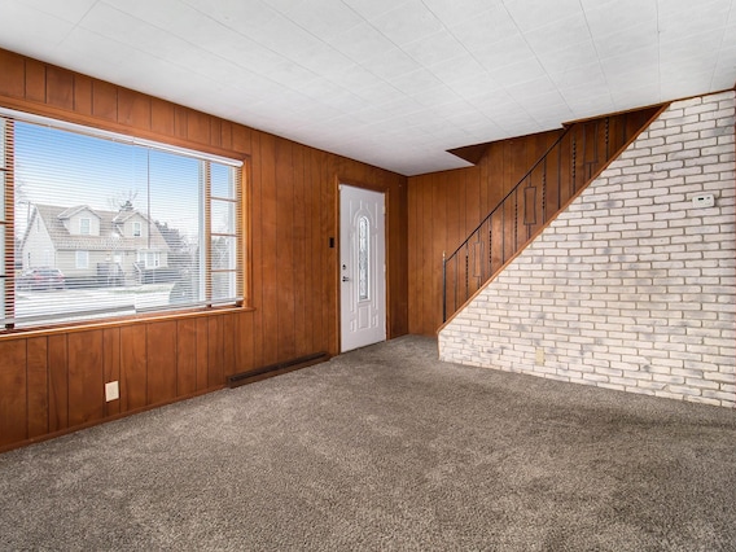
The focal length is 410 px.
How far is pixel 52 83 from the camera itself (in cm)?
272

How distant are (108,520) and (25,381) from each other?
135 cm

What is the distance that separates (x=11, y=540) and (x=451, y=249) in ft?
17.4

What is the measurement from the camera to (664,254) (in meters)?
3.55

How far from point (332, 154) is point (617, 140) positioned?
10.4ft

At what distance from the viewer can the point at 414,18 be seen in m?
2.29

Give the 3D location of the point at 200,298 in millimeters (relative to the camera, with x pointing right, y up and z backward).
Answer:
(-1524, -206, -3684)

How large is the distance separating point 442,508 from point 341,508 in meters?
0.48

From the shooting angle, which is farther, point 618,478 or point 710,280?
point 710,280

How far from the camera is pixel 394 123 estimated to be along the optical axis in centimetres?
398

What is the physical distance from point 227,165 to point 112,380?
2.10 m

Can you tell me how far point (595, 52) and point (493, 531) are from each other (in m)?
2.88

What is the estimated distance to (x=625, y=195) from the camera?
12.2ft

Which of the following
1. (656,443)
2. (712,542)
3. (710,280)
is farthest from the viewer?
(710,280)

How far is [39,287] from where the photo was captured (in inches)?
106

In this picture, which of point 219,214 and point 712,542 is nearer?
point 712,542

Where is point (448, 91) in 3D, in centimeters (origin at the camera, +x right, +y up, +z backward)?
(64, 146, -326)

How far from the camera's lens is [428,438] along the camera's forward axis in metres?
2.71

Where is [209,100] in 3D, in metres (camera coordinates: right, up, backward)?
(-1.30, 1.44, -3.33)

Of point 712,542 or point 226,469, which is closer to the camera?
point 712,542

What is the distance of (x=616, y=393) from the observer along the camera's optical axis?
367 cm

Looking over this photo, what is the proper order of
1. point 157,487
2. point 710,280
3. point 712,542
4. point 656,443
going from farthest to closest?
point 710,280, point 656,443, point 157,487, point 712,542

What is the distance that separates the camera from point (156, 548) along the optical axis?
168cm
